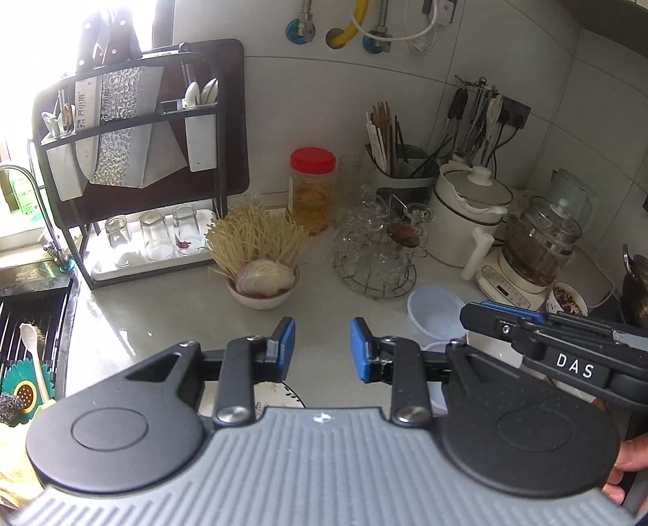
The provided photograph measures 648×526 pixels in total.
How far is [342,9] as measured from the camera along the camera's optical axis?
1.436ft

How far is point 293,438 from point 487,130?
2.520ft

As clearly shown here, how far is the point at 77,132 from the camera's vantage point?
28.9cm

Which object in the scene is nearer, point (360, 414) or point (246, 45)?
point (360, 414)

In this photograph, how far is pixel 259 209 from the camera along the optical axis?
49.1 cm

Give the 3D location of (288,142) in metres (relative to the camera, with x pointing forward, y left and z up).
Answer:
(0.606, 0.073, 0.236)

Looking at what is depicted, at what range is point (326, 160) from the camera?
578mm

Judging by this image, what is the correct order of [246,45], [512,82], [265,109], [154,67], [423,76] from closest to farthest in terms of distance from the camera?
1. [154,67]
2. [246,45]
3. [265,109]
4. [423,76]
5. [512,82]

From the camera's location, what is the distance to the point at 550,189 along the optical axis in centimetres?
77.2

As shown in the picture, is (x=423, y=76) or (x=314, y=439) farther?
(x=423, y=76)

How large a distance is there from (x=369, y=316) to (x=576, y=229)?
1.609 ft

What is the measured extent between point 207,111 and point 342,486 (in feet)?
1.438

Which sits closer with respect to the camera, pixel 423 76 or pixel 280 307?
pixel 280 307

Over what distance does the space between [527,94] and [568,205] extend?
0.497 meters

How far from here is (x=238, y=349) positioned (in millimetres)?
94

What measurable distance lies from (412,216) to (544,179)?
869mm

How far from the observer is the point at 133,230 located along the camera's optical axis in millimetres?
506

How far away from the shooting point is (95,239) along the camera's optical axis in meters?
0.522

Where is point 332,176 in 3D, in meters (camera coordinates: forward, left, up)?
(0.603, -0.017, 0.159)

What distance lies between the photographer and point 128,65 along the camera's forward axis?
27.1 cm

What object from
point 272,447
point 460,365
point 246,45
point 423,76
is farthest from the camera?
point 423,76

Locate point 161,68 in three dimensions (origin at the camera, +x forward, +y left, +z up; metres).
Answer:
(0.298, 0.210, 0.241)

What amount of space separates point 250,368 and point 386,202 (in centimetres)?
51.9
